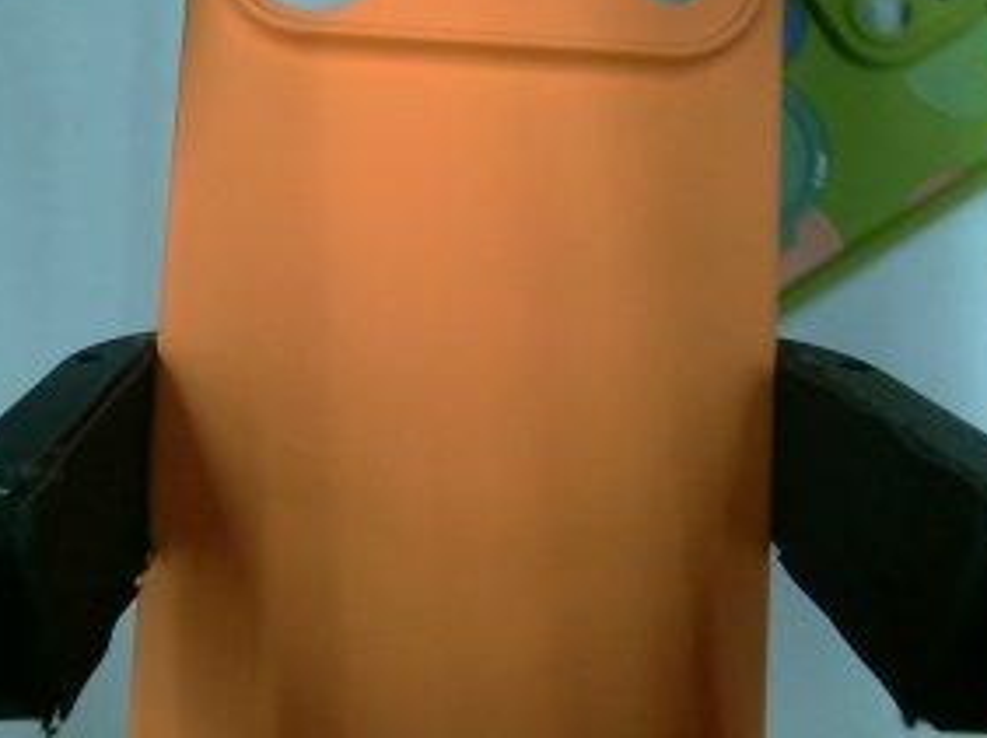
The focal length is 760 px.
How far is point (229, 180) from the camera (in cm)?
8.1
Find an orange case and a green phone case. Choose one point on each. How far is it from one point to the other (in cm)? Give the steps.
Orange case: at (470, 306), depth ≈ 7.9 cm
Green phone case: at (929, 92), depth ≈ 17.7 cm
Difference across the image ≈ 13.0 cm
Depth difference = 17.7 − 7.9 = 9.8 cm
Straight-line distance = √(difference across the image² + depth difference²) = √(13.0² + 9.8²) = 16.3 cm
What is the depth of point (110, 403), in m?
0.071
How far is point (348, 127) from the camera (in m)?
0.081
